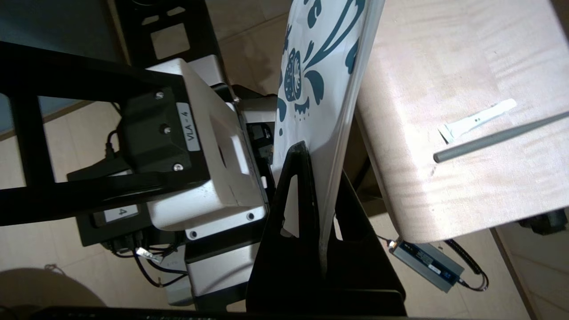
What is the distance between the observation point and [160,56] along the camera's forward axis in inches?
19.42

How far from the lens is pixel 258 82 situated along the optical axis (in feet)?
3.747

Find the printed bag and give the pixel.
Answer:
(311,66)

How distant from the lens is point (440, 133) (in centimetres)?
29.5

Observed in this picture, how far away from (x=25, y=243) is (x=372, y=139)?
5.074ft

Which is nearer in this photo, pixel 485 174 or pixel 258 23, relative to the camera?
pixel 485 174

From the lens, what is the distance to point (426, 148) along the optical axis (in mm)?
296

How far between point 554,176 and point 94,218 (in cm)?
58.2

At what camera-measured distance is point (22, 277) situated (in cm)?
120.8

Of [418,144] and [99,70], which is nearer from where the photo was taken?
[99,70]

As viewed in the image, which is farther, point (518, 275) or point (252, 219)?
point (518, 275)

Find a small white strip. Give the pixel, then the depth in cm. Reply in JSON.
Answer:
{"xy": [478, 119], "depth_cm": 28.2}

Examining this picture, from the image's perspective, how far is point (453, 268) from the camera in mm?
934

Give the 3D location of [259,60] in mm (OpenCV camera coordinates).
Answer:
(-100, -399, 1147)

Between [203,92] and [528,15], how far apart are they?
344 mm

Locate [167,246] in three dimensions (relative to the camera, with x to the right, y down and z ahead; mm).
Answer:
(-197, 145, 483)

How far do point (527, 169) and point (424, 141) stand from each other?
4.01 inches

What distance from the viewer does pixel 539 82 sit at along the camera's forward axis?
28.8 cm

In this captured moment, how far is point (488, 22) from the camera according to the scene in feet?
0.980
